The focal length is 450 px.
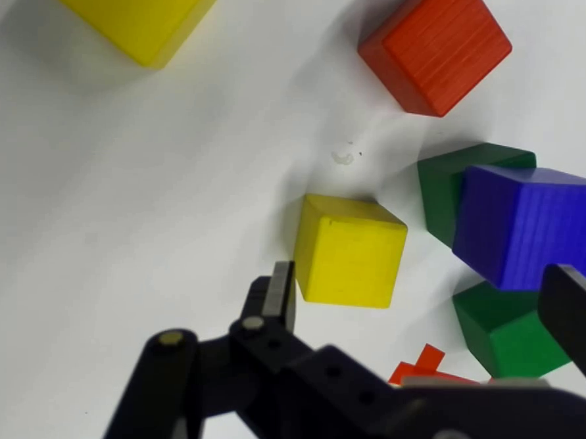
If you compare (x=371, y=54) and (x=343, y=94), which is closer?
(x=371, y=54)

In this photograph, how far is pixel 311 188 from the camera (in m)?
0.27

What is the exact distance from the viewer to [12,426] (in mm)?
295

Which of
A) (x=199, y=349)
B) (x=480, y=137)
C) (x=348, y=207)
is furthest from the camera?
(x=480, y=137)

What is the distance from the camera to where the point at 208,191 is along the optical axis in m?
0.27

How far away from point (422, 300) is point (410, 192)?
0.258 feet

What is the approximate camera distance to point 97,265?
0.27 m

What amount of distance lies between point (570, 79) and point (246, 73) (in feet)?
0.67

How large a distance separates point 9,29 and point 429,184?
23.5 cm

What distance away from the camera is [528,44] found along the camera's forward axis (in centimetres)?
26.5

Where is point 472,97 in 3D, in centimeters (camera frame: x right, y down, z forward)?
(11.1, -7.5, 27.0)

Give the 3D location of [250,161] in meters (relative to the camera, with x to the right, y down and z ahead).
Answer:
(-0.024, -0.034, 0.265)

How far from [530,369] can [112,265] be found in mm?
263

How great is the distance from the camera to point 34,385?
0.29 meters

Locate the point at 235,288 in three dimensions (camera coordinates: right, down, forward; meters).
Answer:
(-0.036, 0.044, 0.287)

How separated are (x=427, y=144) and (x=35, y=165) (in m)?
0.22

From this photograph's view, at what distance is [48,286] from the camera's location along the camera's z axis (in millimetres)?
272

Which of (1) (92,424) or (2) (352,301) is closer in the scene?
(2) (352,301)

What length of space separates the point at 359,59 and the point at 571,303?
177 millimetres

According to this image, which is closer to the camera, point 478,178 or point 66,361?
point 478,178

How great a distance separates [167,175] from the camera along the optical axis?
0.26m

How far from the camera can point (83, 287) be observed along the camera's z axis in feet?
0.90

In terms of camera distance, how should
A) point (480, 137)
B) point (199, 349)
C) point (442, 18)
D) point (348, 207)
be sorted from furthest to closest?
point (480, 137) > point (348, 207) > point (442, 18) > point (199, 349)
